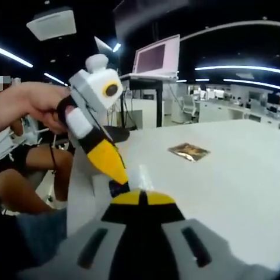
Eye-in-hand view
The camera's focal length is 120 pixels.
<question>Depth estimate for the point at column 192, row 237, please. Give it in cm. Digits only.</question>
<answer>4.5</answer>
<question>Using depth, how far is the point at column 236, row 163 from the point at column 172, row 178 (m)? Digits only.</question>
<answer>0.131</answer>
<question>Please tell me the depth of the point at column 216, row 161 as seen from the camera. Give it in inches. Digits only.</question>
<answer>7.2</answer>
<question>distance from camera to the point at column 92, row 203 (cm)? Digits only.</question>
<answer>11.0</answer>
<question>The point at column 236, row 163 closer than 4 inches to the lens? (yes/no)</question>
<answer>no</answer>
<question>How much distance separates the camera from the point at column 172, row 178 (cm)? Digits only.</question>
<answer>15.3</answer>
